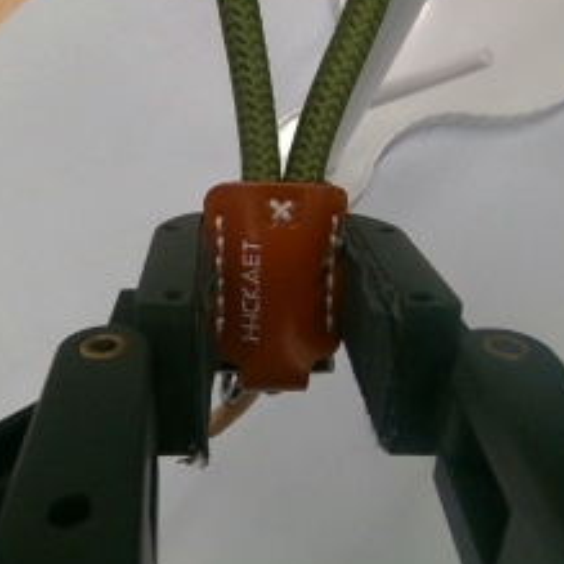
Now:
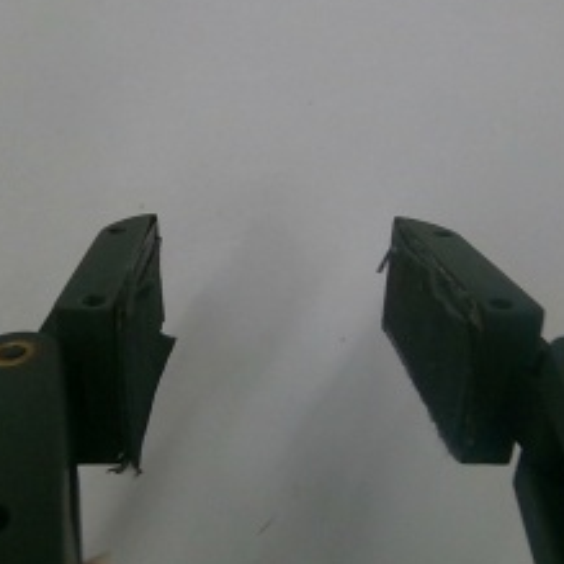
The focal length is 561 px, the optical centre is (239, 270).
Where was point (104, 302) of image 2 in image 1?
on the gripper
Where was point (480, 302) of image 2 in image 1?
on the gripper
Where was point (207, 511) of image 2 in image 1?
out of view
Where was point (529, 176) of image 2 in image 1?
out of view
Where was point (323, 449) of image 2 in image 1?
out of view
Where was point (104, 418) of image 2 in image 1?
on the gripper
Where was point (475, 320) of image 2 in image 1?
on the gripper
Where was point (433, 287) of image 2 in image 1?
on the gripper
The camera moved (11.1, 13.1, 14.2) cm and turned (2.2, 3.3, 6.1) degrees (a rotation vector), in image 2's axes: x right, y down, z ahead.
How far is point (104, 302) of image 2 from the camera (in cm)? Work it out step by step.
Match in image 1: it moves with the camera, so can't triangulate
Depth by eye ≈ 8.0 cm
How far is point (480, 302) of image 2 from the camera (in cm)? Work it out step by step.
Match in image 1: it moves with the camera, so can't triangulate
Depth by eye ≈ 7.9 cm
